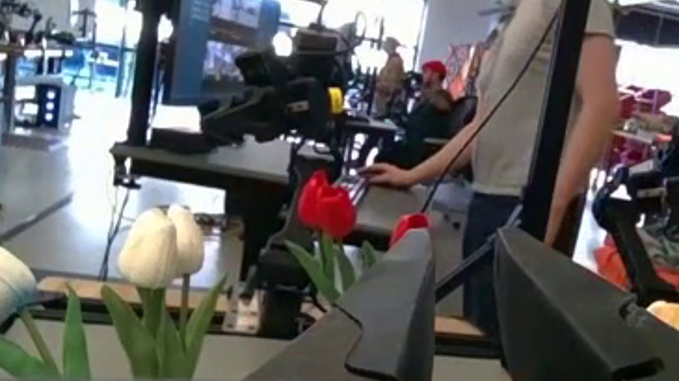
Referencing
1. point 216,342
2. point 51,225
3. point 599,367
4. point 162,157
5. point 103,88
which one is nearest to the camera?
point 599,367

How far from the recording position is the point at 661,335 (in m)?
0.064

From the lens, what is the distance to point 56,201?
410.7cm

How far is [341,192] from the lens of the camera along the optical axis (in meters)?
0.525

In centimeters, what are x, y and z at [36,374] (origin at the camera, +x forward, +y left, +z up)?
(35.9, 16.7, -10.2)

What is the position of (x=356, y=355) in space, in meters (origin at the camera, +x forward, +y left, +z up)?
(0.064, -0.002, -0.017)

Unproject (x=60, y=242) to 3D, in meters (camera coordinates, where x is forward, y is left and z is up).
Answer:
(3.453, 1.492, -0.276)

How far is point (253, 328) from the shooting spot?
923 millimetres

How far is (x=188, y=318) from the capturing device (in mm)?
408

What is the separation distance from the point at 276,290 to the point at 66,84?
5198 mm

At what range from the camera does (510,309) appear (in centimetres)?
9.2

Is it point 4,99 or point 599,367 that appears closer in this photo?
point 599,367

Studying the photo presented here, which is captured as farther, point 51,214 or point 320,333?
point 51,214

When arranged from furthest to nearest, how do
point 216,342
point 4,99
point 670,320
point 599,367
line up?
point 4,99, point 216,342, point 670,320, point 599,367

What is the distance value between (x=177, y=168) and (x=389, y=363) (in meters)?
1.428

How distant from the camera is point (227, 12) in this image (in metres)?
1.581

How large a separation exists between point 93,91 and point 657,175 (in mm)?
5493

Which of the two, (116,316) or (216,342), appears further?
(216,342)

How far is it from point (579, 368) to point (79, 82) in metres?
6.015

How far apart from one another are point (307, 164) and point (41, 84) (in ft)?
16.713

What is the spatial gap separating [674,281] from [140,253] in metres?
2.746

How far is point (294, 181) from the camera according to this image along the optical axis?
1.091 metres

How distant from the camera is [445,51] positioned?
5.726 metres
